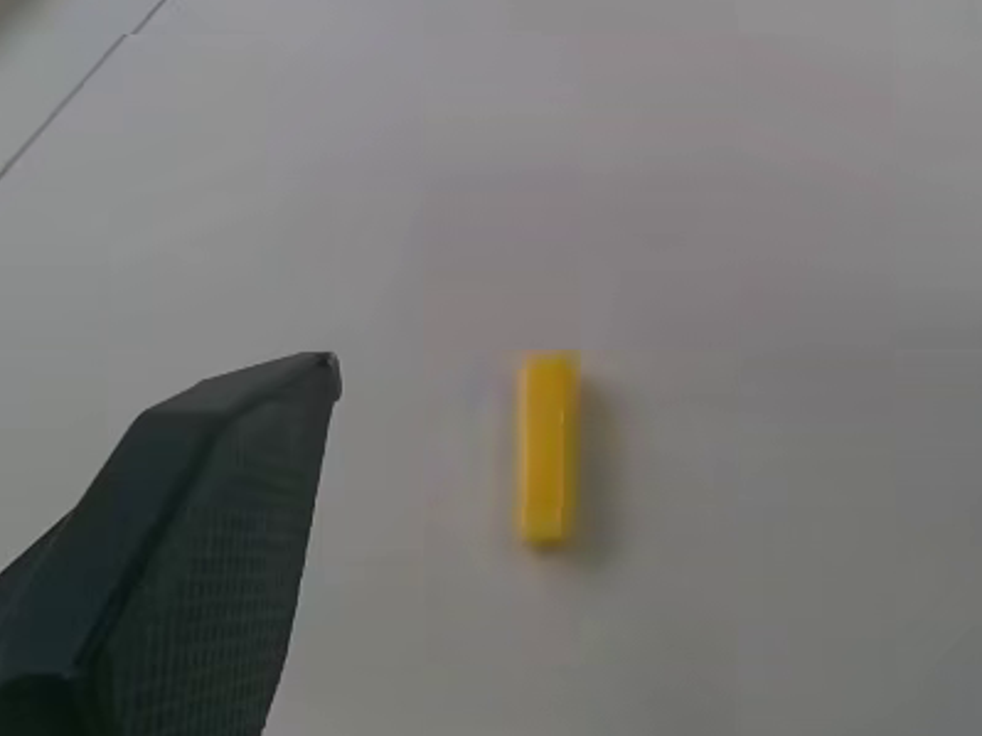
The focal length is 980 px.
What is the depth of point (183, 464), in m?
0.069
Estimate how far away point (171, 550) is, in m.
0.064
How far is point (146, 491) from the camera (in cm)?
6.7
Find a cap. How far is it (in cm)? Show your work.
Location: (550, 444)
Edges: (547, 353), (547, 547)
Size in the image = 547 - 353 = 194 px
Actual size ~ 3.5 cm
Depth = focal length * actual size / size in the image = 980 * 3.5 / 194 = 17.7 cm
